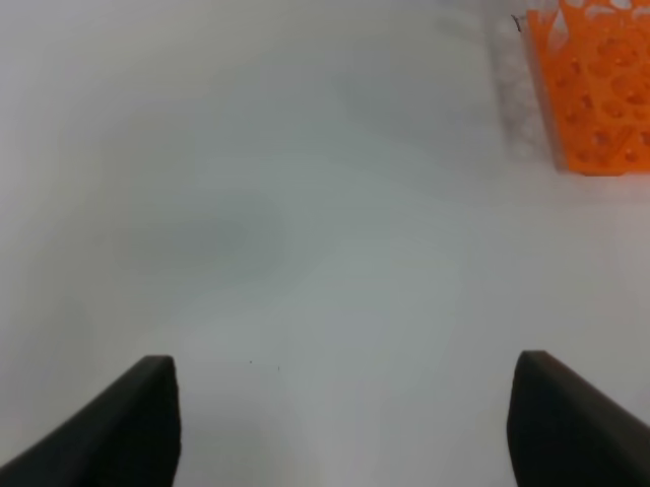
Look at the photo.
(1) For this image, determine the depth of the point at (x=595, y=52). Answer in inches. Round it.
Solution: 15
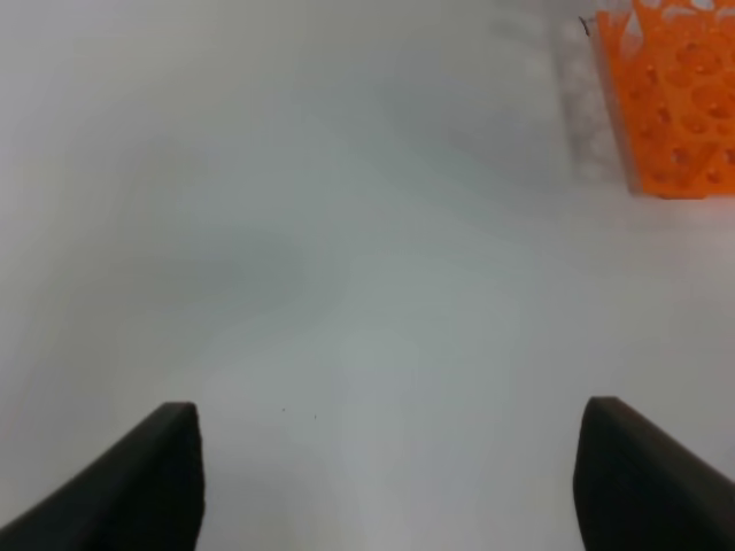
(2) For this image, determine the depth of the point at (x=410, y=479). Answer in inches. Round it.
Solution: 11
